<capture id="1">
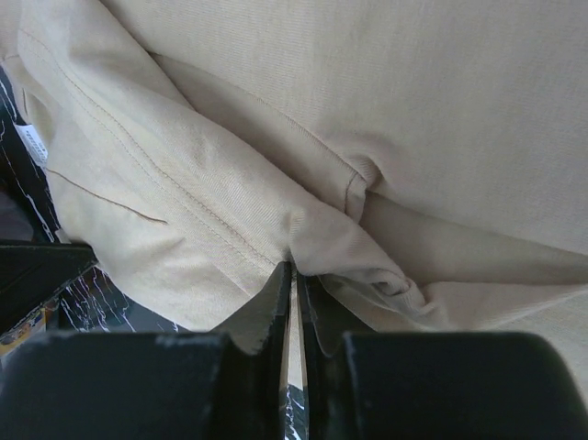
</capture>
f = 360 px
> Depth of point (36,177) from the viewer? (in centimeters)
28.6 centimetres.
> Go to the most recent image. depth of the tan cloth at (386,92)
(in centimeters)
9.9 centimetres.
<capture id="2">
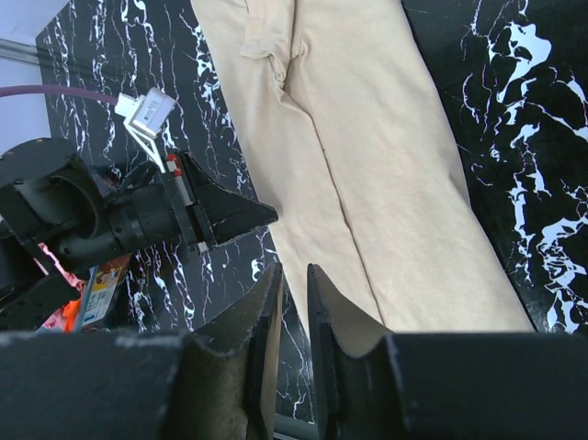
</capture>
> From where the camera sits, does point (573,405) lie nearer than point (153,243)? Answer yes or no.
Yes.
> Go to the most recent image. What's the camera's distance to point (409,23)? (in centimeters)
31.5 centimetres.
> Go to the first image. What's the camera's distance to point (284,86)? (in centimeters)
11.5 centimetres.
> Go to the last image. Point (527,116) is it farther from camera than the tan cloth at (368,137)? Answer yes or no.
No.
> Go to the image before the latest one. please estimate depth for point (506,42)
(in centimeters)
8.1 centimetres.
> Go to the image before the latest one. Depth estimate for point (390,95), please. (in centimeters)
9.9 centimetres.
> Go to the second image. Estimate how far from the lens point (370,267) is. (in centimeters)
35.9 centimetres.
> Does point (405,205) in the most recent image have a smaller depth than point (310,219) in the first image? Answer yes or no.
No.
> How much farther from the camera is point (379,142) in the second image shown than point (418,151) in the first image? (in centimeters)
23.7 centimetres.
